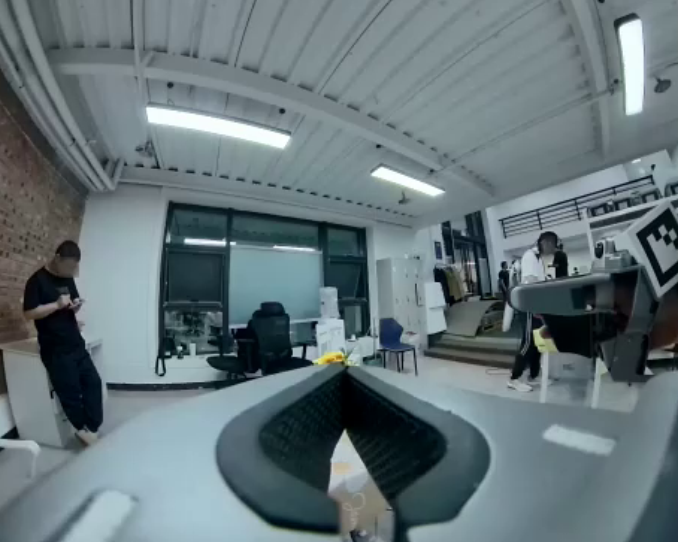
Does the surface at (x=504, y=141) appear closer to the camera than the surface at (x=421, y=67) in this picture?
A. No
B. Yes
A
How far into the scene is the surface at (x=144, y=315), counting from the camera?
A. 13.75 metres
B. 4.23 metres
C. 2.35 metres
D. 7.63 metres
C
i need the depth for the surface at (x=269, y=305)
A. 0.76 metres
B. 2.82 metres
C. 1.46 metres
B
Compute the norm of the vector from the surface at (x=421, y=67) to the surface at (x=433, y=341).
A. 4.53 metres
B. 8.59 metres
A
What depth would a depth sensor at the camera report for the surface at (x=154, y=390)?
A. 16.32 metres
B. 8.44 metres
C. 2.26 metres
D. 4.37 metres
C
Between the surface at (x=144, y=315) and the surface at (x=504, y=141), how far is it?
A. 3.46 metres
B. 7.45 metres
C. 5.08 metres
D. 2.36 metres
C
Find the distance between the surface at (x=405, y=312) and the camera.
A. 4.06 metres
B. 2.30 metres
A
